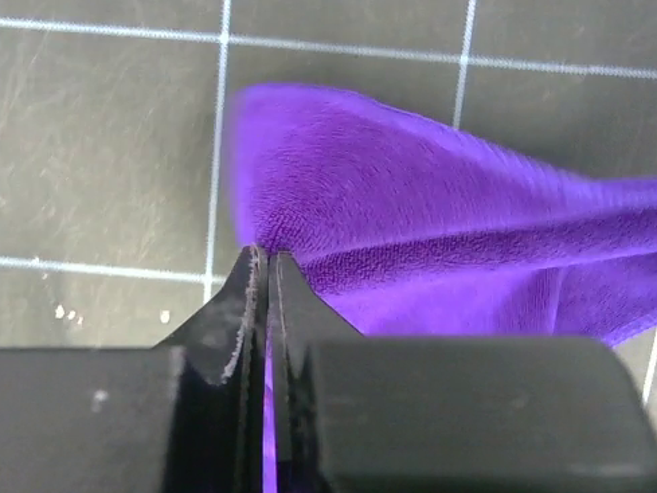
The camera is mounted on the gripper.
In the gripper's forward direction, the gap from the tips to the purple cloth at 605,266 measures 0.046 m.
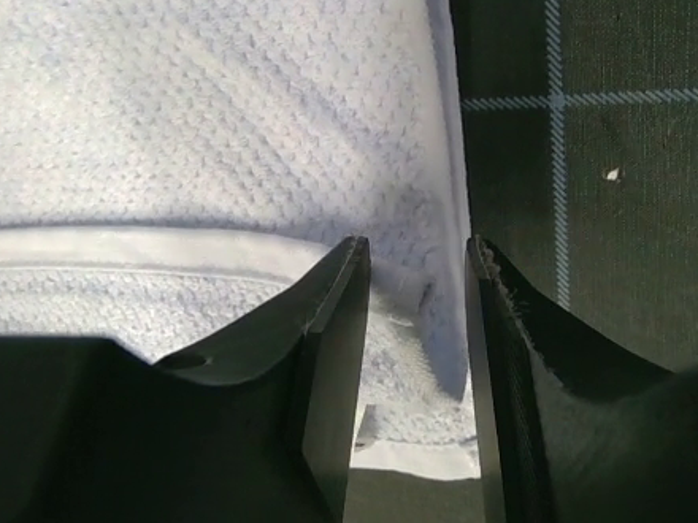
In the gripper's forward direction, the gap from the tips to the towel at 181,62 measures 0.047 m.
